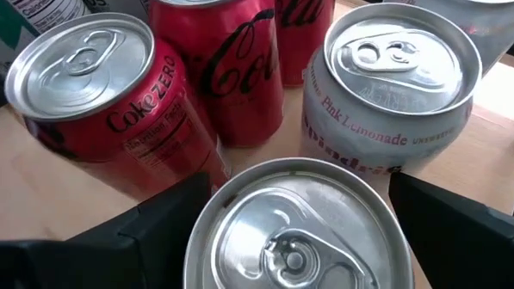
- Which way would a fan aimed from the Coke Zero can at pixel (96,88) at the white can at pixel (394,69) push the air, right or left as seen by the camera?
- Right
- If something were placed exactly halfway between the white can at pixel (394,69) and the Coke Zero can at pixel (96,88), would it appear to the right of the white can at pixel (394,69)?
- No
